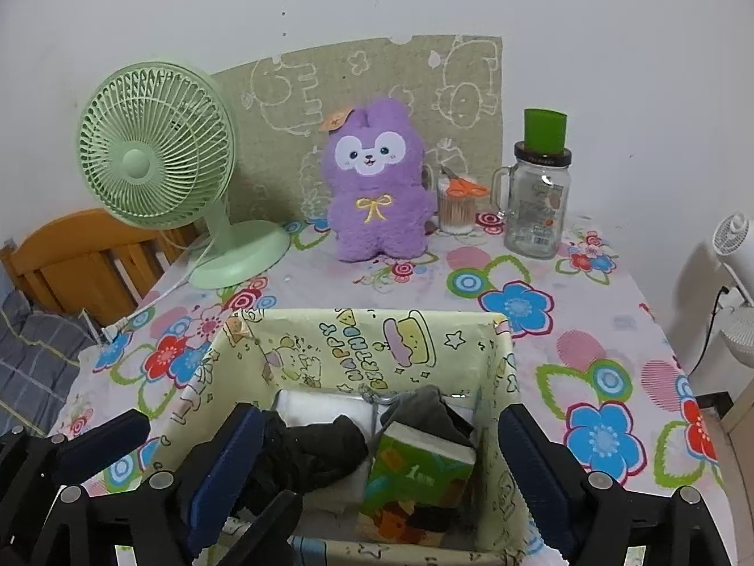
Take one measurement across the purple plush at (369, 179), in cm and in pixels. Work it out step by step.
True size ≈ 12.0 cm
Opposite edges: (327, 184), (421, 175)
Apparent size = √((421 - 327)² + (184 - 175)²) = 94 px
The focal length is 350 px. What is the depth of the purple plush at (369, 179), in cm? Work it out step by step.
Distance from the camera = focal length · true size / apparent size = 350 · 12.0 / 94 = 44.7 cm
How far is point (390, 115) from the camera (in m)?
0.413
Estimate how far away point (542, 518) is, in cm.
7.4
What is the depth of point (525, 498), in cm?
8.6
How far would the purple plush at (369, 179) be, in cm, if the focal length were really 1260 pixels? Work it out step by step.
Distance from the camera = focal length · true size / apparent size = 1260 · 12.0 / 94 = 160.9 cm
